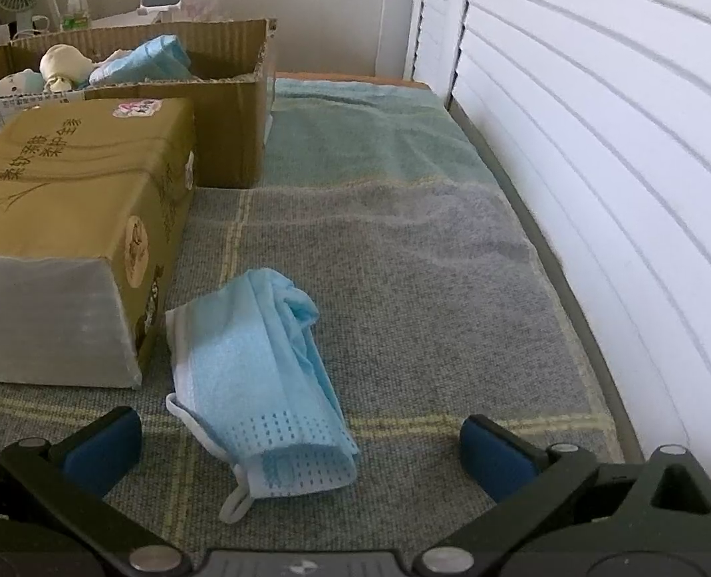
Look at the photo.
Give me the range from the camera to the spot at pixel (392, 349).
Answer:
From the lens, the spot at pixel (392, 349) is about 0.179 metres away.
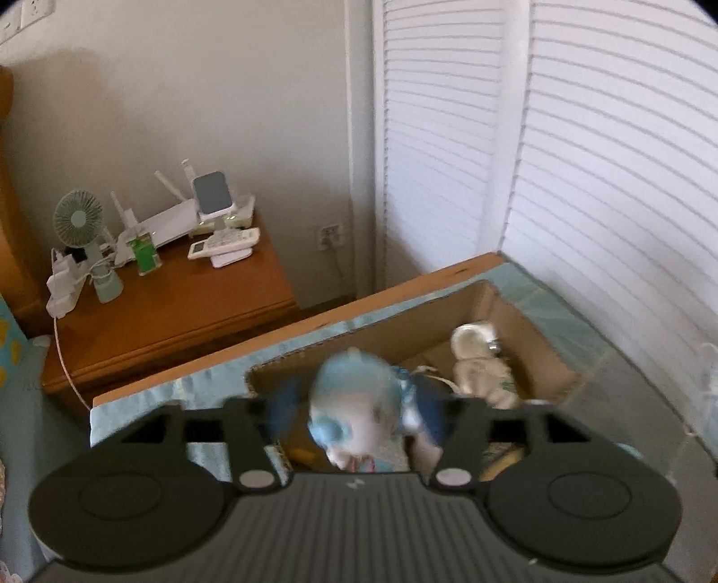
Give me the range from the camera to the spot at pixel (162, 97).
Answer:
From the lens, the spot at pixel (162, 97) is about 0.531 metres away.
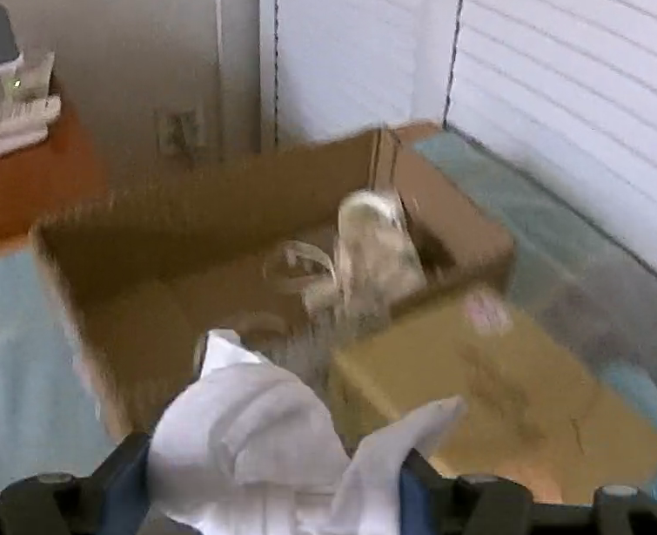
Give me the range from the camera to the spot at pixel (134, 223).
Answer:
From the lens, the spot at pixel (134, 223) is about 0.351 metres away.
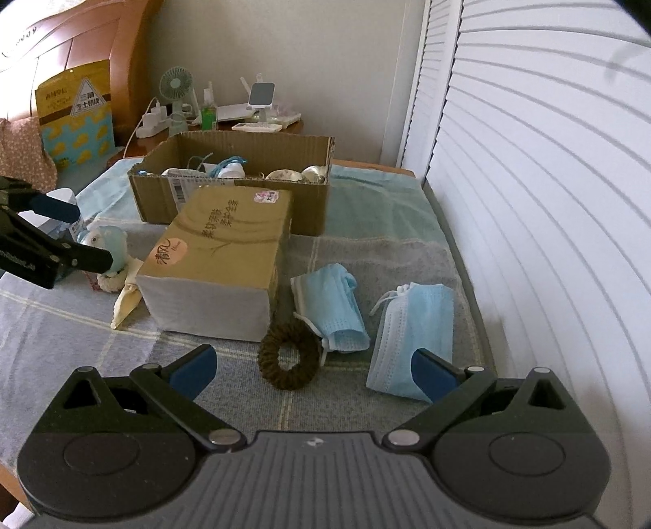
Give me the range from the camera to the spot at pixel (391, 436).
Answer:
From the lens, the spot at pixel (391, 436) is about 0.055 metres away.
